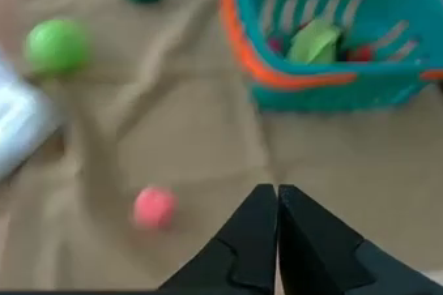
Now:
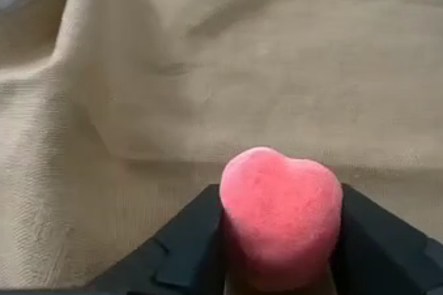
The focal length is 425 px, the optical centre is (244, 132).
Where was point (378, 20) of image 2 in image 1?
[191, 115]
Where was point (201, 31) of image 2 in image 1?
[120, 135]
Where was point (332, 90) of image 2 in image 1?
[173, 153]
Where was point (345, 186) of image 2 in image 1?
[177, 193]
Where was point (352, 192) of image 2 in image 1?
on the gripper
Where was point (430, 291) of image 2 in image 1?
on the gripper
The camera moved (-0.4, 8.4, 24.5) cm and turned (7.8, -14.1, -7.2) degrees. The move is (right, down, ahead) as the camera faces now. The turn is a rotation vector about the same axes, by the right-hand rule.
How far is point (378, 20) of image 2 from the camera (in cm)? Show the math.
Same point in image 1: (191, 115)
Lens distortion: small
With the camera's turn undone = (191, 115) rotated by (-7.8, 14.1, 7.2) degrees = (295, 173)
Disparity in y = 173 - 20 = 153 px
Pixels from centre = 173 - 132 = 41 px
Depth = (focal length × move down - pixels from centre × move ahead) / disparity = (425 × 8.4 - 41 × 24.5) / 153 = (3570 - 1004.5) / 153 = 2565.5 / 153 = 16.8 cm
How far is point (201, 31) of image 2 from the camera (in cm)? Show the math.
Same point in image 1: (120, 135)
Lens distortion: small
With the camera's turn undone = (120, 135) rotated by (-7.8, 14.1, 7.2) degrees = (224, 183)
Disparity in y = 183 - 31 = 152 px
Pixels from centre = 183 - 132 = 51 px
Depth = (focal length × move down - pixels from centre × move ahead) / disparity = (425 × 8.4 - 51 × 24.5) / 152 = (3570 - 1249.5) / 152 = 2320.5 / 152 = 15.3 cm
